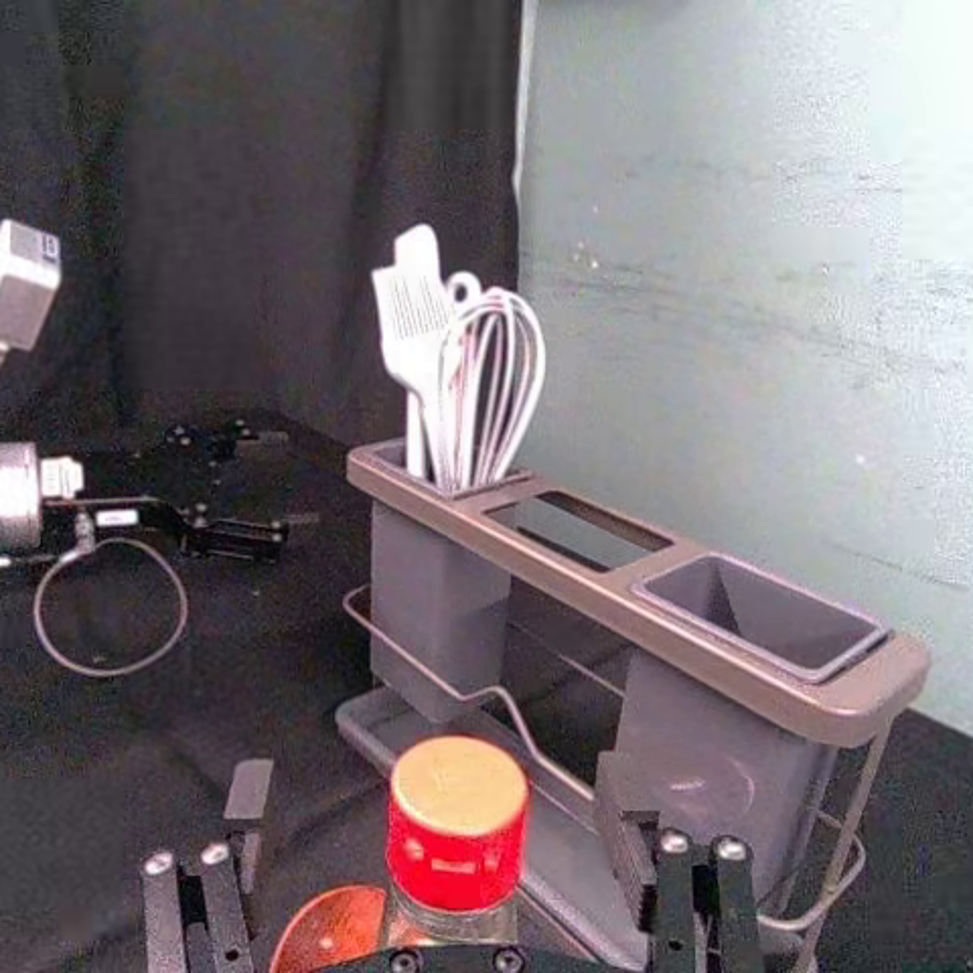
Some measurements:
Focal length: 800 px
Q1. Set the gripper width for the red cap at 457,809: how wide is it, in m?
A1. ~0.027 m.

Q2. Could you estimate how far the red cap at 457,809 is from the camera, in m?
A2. ~0.159 m.

